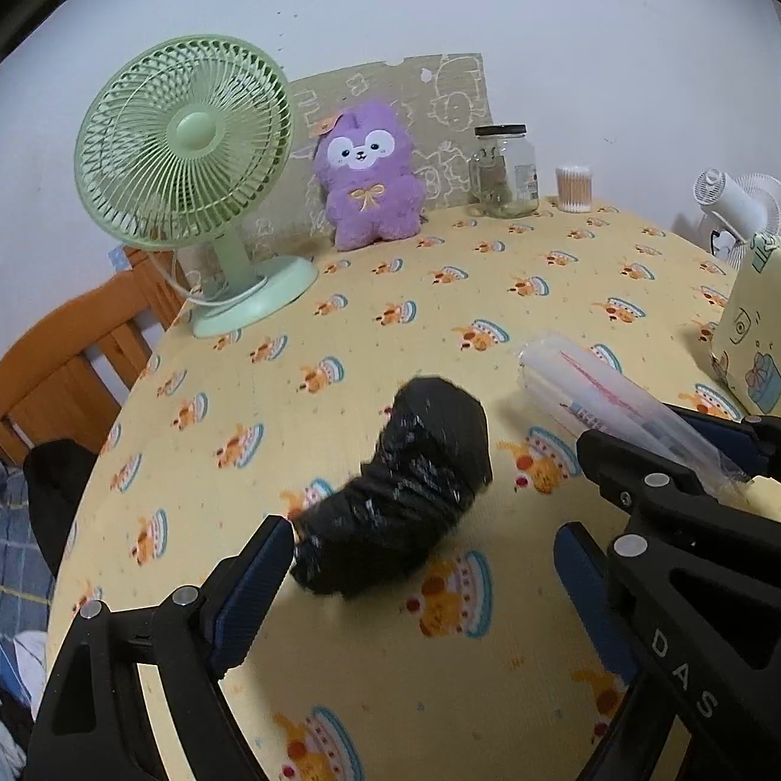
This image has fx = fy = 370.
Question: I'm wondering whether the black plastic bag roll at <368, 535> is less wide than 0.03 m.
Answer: no

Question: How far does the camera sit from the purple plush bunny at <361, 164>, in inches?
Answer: Estimated at 15.2 in.

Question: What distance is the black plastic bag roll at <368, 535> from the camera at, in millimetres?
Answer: About 130 mm.

